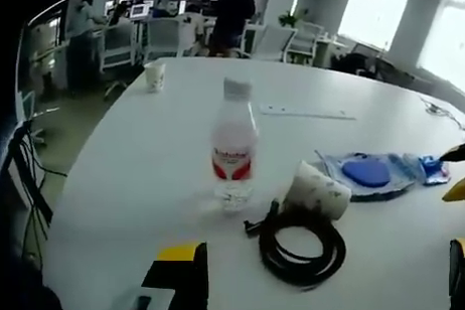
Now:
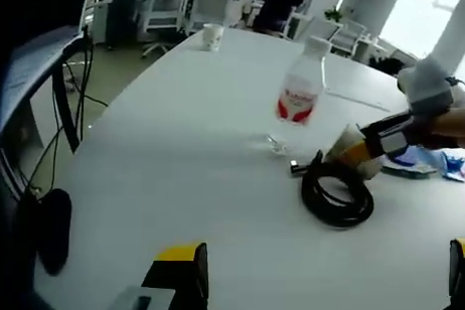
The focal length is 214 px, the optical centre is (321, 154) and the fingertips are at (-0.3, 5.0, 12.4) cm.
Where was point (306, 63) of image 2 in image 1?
[232, 111]
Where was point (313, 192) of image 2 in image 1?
[276, 253]
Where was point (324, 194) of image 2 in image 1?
[287, 254]
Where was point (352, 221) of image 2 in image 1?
[324, 274]
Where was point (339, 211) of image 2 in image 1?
[307, 268]
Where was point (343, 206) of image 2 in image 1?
[310, 262]
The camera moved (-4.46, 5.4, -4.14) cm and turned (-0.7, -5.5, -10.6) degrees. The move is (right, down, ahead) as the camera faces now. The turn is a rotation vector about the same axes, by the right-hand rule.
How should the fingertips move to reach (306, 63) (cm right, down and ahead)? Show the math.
In image 1: (232, 111)
Lens distortion: too large to triangulate
Depth ≈ 24.8 cm
Right of the camera ≈ -1.8 cm
Down from the camera ≈ -11.2 cm
Offset = (right, down, depth) − fingertips = (-1.8, -11.2, 24.8) − (-0.3, 5.0, 12.4) = (-1.5, -16.2, 12.4) cm
Would closing now pinch that exact spot? no
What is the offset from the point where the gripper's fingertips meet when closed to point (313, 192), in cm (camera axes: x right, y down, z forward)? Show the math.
In image 1: (276, 253)
Lens distortion: too large to triangulate
Depth ≈ 27.5 cm
Right of the camera = (x − centre x) × depth ÷ focal length = (313 − 321) × 27.5 ÷ 214 = -1.0 cm
Down from the camera = (y − centre y) × depth ÷ focal length = (192 − 154) × 27.5 ÷ 214 = 4.9 cm
Offset = (right, down, depth) − fingertips = (-1.0, 4.9, 27.5) − (-0.3, 5.0, 12.4) = (-0.7, -0.1, 15.1) cm
Would closing now pinch that exact spot? no
